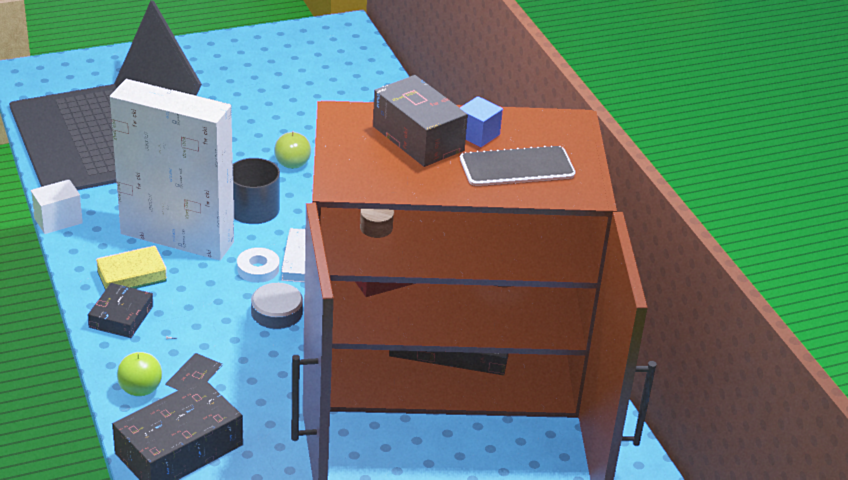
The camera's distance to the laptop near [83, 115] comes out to 9.7 ft.
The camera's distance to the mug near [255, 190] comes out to 8.8 ft.
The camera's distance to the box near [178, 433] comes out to 7.3 ft.
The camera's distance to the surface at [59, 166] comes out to 9.2 ft.
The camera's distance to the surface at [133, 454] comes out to 7.3 ft.
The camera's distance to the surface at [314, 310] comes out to 6.8 ft.
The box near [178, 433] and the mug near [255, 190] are 1.9 ft apart.
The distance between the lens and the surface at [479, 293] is 7.9 ft.
